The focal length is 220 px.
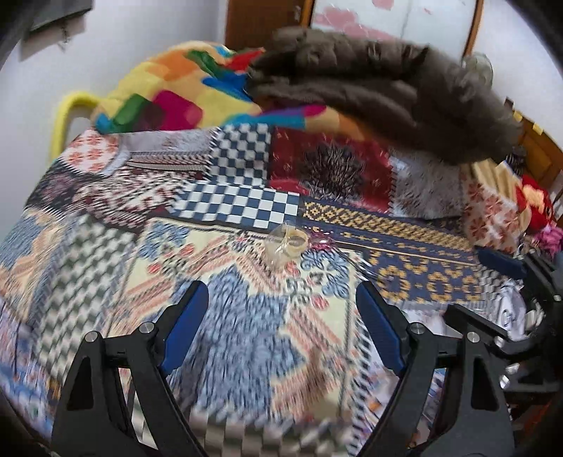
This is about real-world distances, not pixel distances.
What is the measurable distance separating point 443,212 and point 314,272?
28.4cm

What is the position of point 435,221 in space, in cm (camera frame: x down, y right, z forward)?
(-0.9, 26.4, 30.5)

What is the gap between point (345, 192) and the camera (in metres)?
0.331

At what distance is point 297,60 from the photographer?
1.134 ft

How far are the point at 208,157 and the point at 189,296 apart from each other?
28.2 cm

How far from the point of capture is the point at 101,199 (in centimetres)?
22.2

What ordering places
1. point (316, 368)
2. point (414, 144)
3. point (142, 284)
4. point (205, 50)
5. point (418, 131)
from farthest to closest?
point (205, 50)
point (414, 144)
point (418, 131)
point (142, 284)
point (316, 368)

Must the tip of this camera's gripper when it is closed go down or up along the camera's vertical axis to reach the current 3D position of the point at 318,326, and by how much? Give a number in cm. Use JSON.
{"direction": "down", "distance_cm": 4.9}

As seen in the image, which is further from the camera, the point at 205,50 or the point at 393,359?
the point at 205,50

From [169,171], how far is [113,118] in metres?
0.245

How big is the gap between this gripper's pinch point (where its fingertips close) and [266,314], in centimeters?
5.6

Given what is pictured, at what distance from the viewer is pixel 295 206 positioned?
243 mm

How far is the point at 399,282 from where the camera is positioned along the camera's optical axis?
198 mm

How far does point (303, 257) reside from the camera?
20.6 centimetres

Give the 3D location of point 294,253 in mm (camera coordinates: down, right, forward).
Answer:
(26, 12, 207)

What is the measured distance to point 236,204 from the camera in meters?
0.238

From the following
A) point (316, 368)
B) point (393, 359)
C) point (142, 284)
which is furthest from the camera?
point (142, 284)

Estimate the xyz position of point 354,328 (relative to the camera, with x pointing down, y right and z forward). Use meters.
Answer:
(0.089, 0.063, 0.167)

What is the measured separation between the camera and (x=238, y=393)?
4.96 inches

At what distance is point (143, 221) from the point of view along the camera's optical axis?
215 millimetres

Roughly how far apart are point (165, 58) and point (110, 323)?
2.012 ft

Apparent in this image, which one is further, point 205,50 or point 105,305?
point 205,50

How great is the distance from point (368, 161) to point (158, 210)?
0.301 metres

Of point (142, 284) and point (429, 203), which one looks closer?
point (142, 284)

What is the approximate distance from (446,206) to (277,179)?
11.81 inches

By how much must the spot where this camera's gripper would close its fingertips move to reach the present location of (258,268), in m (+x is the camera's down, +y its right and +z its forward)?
(0.004, -0.021, 0.063)

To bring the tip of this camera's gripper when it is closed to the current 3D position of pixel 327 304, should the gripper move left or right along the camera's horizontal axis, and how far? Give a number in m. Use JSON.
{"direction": "right", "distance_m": 0.040}
